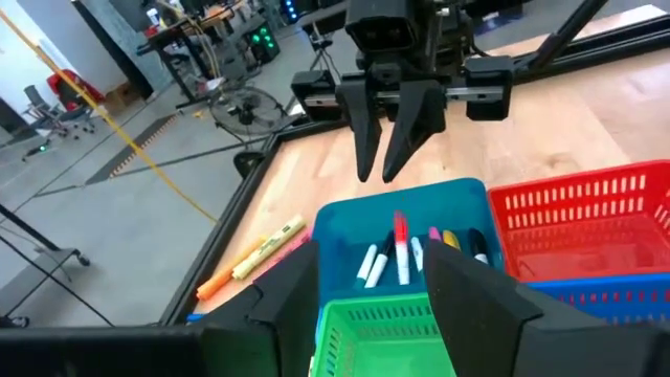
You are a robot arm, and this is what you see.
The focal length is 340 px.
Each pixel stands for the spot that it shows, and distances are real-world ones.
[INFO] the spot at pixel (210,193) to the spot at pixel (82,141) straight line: 3.68m
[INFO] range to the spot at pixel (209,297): 0.45m
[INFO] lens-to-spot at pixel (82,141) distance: 4.82m
